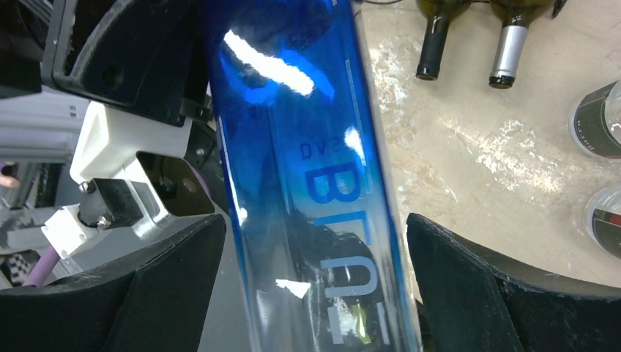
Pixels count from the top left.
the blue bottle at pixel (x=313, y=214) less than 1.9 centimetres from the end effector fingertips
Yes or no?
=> no
